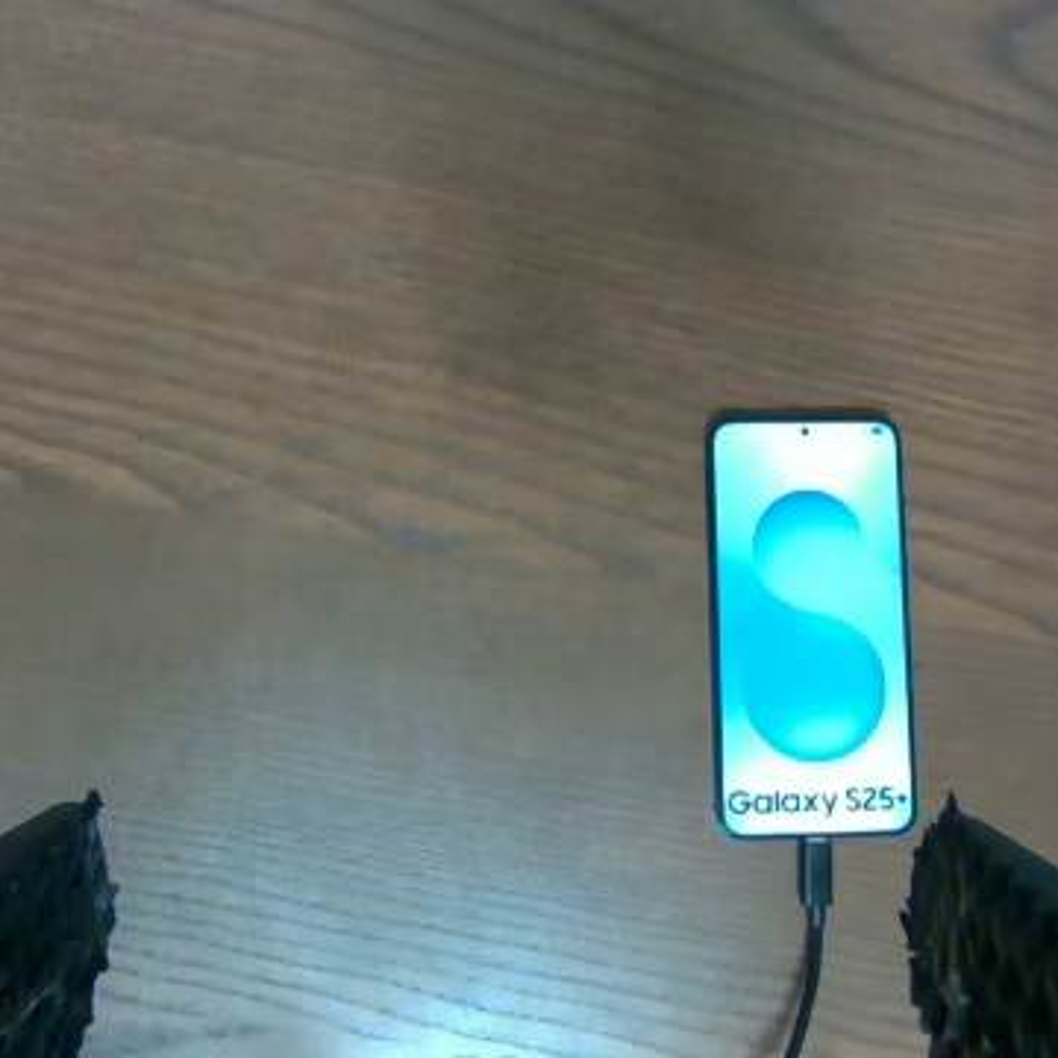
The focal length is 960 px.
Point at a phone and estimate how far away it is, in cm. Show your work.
Position in the image: (812, 636)
Endpoints: (805, 413), (816, 833)
Size in the image = √((816 - 805)² + (833 - 413)²) = 420 px
Actual size ≈ 15.9 cm
Depth = focal length · actual size / size in the image = 960 · 15.9 / 420 = 36.3 cm
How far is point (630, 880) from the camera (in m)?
0.356
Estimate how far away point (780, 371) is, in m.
0.378
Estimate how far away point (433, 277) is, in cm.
37.2
